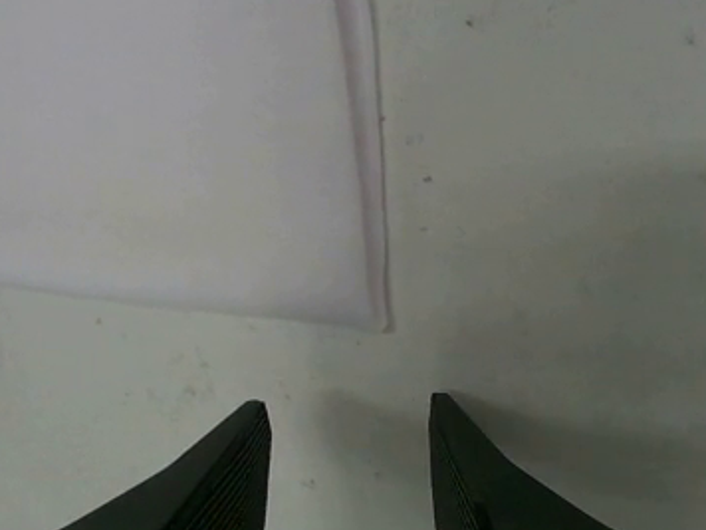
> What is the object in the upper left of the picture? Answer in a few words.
A folded piece of white cloth or similar thin material
> Find: distance between gripper tips and the point at 54,48. (in centimetres) A rough figure will do. Write numbers in words.
thirteen centimetres
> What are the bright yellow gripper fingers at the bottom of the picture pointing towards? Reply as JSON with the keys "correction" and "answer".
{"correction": "The gripper fingers are black, not bright yellow.", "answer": "They point up towards the corner of the pale folded material."}
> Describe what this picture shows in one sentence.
The corner of a pale, folded sheet of material lies on a whitish, speckled surface, with two dark gripper fingers reaching in from the bottom edge.
